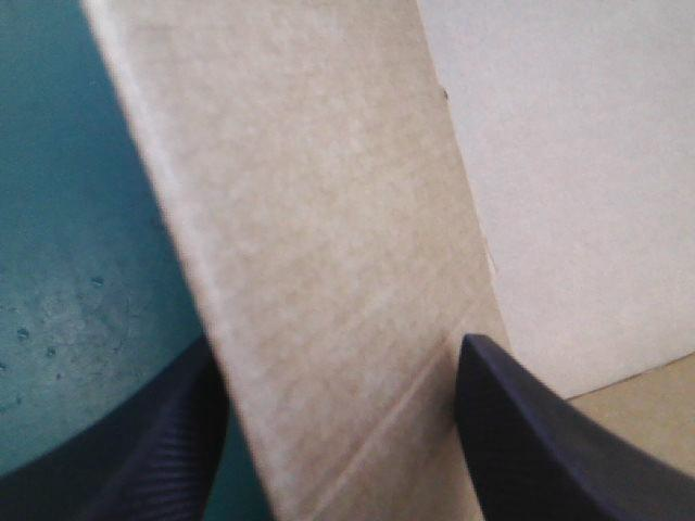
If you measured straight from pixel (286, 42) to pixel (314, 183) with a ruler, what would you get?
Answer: 2.7 centimetres.
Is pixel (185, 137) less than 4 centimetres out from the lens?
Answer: Nope.
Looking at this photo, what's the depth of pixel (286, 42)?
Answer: 10.1 centimetres.
